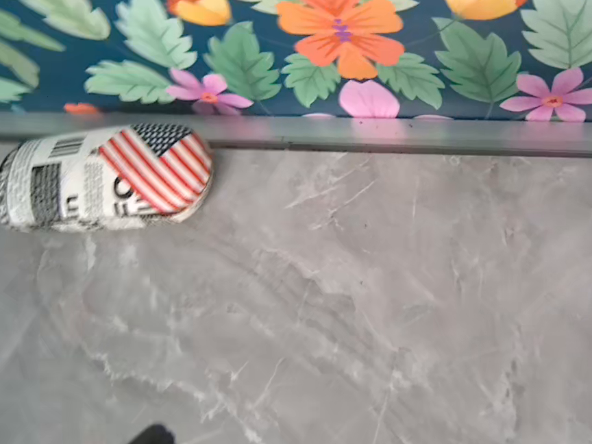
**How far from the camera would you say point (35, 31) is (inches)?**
12.6 inches.

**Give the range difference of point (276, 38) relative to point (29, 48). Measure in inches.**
-2.6 inches.

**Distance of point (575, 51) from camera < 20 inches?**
Yes.

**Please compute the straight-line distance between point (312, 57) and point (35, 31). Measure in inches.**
7.1 inches.

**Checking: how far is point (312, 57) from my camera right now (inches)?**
10.9 inches.

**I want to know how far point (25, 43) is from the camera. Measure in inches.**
13.1 inches.

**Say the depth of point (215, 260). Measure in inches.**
12.5 inches.

